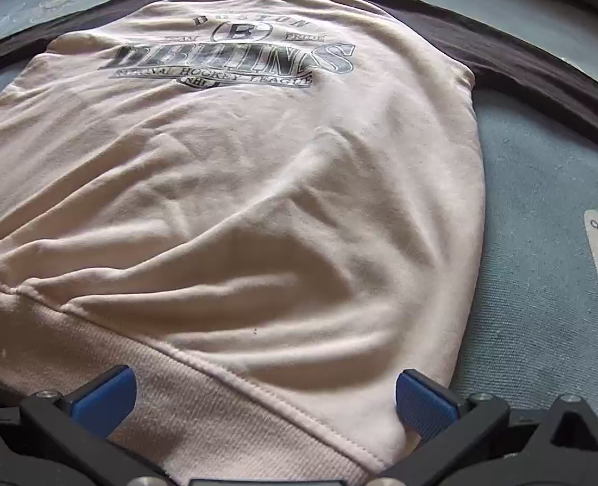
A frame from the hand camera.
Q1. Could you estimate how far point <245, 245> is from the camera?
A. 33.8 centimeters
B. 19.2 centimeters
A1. B.

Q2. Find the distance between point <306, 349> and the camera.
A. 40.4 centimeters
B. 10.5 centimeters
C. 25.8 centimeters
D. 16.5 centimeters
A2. D.

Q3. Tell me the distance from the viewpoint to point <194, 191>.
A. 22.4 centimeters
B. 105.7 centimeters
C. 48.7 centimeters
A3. A.

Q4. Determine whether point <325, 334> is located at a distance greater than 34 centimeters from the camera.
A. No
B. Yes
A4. A.

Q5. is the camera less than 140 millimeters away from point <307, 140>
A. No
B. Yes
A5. A.

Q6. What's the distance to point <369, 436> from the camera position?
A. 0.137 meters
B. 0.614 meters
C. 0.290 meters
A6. A.

